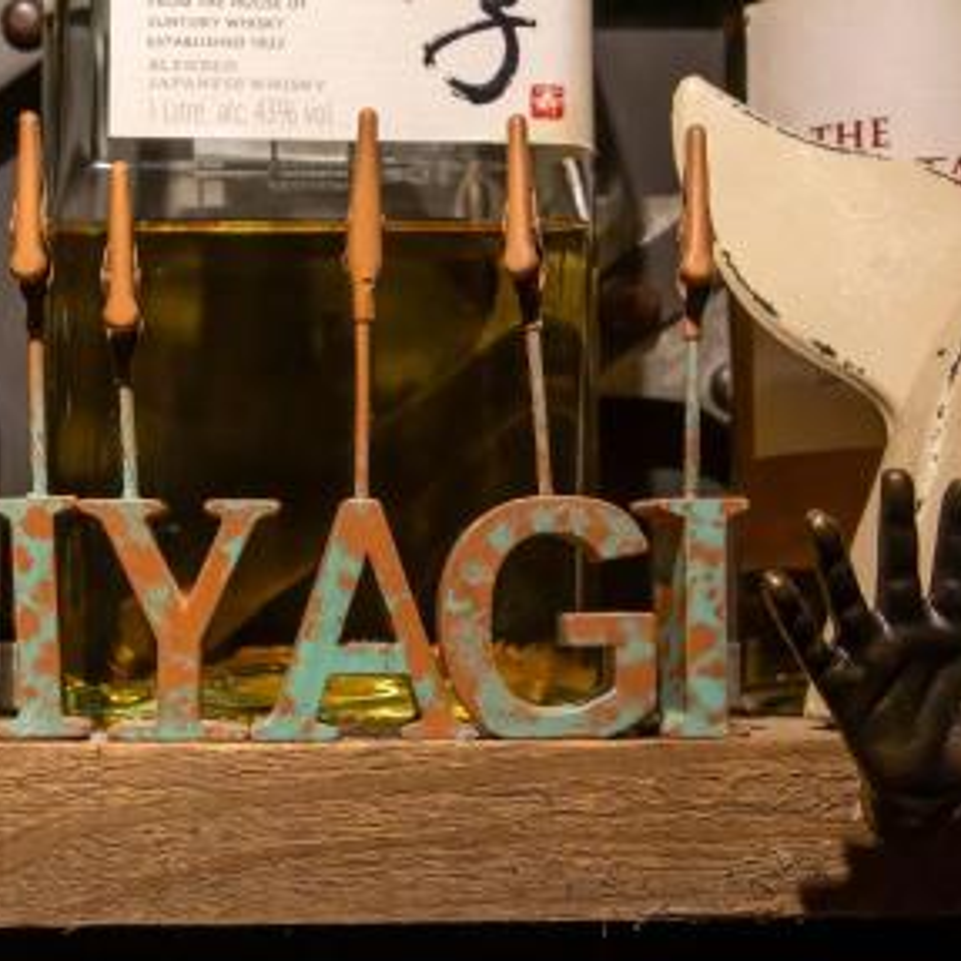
The copper colored rod tip @ (366,219): how wide?
0.5 cm
What is the maximum extent of the copper colored rod tip @ (366,219)?
a: 1.6 cm b: 3.3 cm
b
